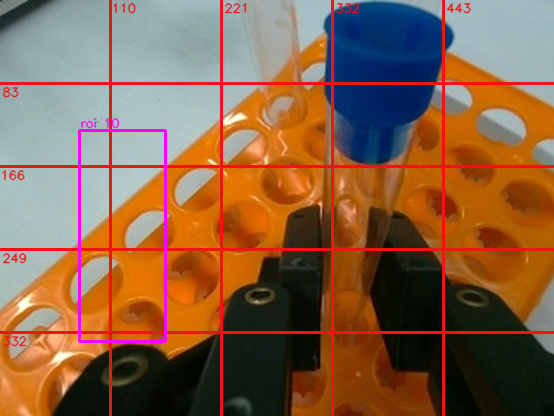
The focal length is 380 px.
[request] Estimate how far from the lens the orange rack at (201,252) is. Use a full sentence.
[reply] From where the picture was taken, the orange rack at (201,252) is about 12.5 cm away.
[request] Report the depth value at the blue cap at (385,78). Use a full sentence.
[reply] The depth of the blue cap at (385,78) is 4.2 cm.
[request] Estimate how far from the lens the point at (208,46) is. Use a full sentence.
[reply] Measured from the camera, the point at (208,46) is 23.5 cm away.
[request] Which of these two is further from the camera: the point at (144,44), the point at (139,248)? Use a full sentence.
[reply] Of the two, the point at (144,44) and the point at (139,248), the farther is the point at (144,44).
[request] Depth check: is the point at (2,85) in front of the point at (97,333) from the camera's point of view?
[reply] No.
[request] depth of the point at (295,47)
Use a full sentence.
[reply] The range from the camera to the point at (295,47) is 11.5 cm.
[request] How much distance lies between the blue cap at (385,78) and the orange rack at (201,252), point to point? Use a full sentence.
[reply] In the real scene, the blue cap at (385,78) and the orange rack at (201,252) are separated by 9.6 cm, point to point.
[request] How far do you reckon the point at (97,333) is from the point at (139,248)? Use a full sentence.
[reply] The distance of the point at (97,333) from the point at (139,248) is about 2.9 cm.
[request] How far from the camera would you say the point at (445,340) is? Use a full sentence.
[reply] Along the camera's viewing axis, the point at (445,340) is 6.6 cm out.
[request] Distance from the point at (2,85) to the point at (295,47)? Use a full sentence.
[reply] The distance of the point at (295,47) from the point at (2,85) is about 21.5 cm.
